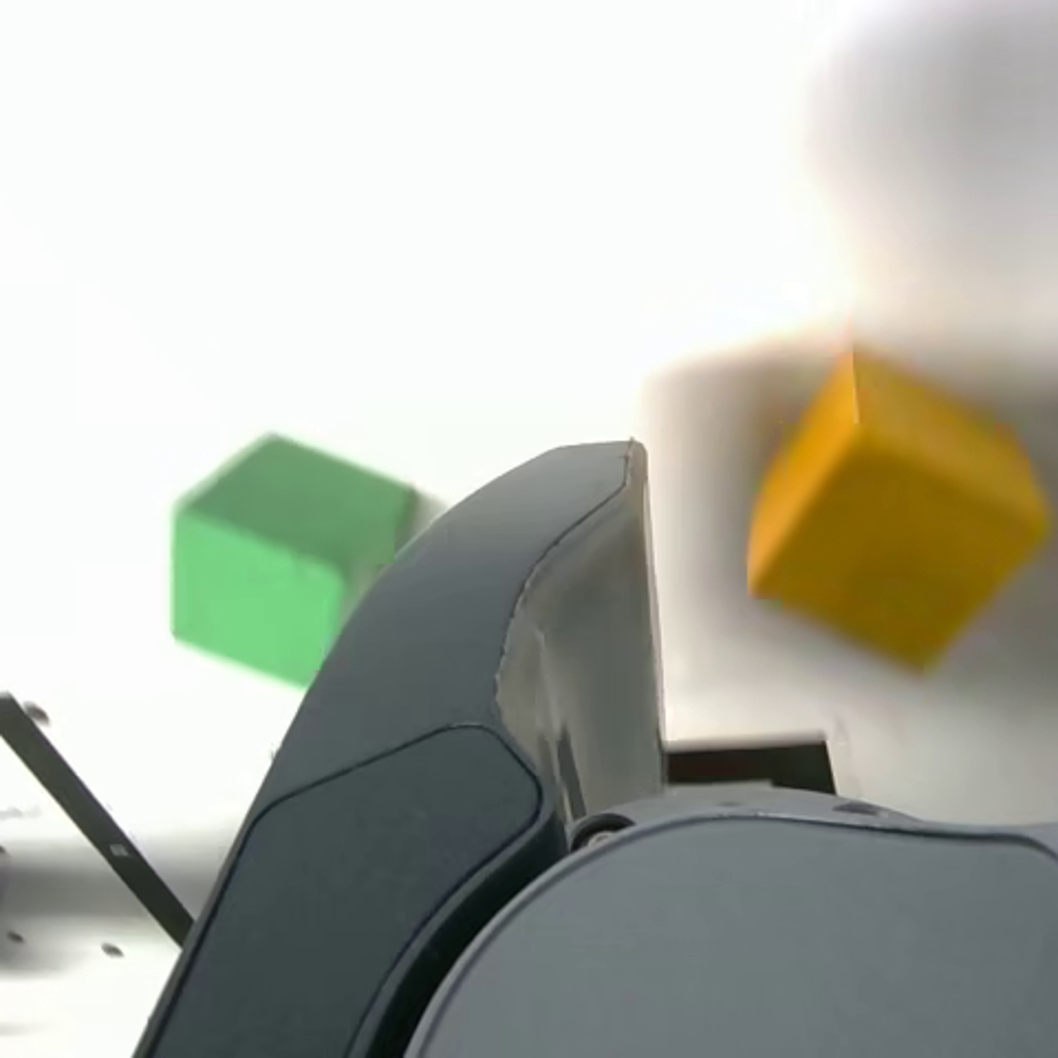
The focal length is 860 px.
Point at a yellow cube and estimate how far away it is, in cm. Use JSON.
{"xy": [898, 512], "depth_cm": 15.2}
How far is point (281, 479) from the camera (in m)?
0.202
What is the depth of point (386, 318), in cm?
19.4
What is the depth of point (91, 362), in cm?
21.4
